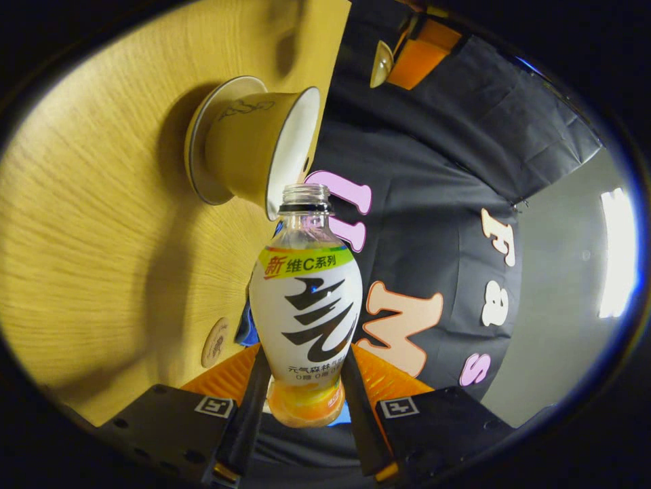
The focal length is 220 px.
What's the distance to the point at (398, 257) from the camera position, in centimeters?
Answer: approx. 77 cm
